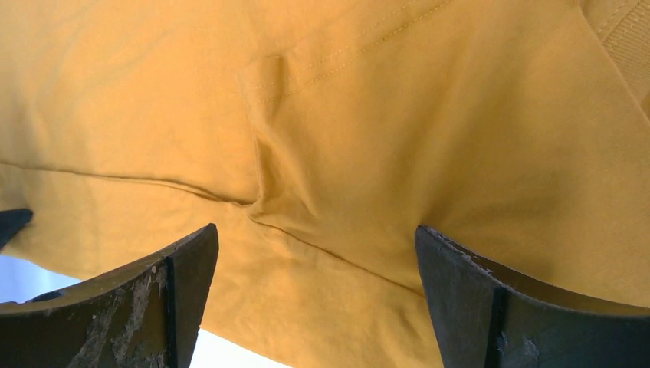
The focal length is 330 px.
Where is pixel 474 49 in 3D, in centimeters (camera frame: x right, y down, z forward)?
(5.9, -5.4, 13.0)

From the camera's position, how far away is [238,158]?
20.0 cm

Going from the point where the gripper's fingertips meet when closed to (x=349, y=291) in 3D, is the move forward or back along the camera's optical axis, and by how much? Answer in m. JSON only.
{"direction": "forward", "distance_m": 0.021}

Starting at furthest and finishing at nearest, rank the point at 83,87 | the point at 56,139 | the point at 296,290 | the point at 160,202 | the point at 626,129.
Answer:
1. the point at 56,139
2. the point at 83,87
3. the point at 160,202
4. the point at 296,290
5. the point at 626,129

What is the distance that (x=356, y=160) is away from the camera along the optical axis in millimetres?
160

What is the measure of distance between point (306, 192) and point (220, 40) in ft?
0.351

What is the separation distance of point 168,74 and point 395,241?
0.185 metres

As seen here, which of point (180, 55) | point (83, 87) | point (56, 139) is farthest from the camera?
point (56, 139)

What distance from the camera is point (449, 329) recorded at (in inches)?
4.31

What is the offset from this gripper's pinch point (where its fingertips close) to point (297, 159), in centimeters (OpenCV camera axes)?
(-1.0, -3.5, 2.4)

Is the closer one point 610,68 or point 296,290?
point 610,68

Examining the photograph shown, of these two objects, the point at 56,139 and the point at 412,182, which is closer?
the point at 412,182

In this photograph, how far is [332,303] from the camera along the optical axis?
6.94 inches

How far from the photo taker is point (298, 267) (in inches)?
7.21

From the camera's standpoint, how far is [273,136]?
17.7cm

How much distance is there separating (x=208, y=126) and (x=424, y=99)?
0.442 ft

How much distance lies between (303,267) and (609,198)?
0.136 m

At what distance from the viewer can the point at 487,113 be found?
13.0 centimetres

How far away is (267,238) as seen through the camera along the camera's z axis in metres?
0.191

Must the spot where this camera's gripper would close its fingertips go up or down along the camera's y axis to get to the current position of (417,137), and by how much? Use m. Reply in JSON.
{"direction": "up", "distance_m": 0.042}

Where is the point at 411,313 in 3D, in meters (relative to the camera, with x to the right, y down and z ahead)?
(0.040, 0.060, 0.155)

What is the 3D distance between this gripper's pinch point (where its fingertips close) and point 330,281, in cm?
3.9

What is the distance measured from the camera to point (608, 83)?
0.111 metres

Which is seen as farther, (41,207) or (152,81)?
(41,207)

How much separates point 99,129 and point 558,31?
31.5cm

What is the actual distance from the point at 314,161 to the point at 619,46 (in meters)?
0.125

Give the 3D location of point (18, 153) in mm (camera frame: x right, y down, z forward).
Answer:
(-341, -36, 363)
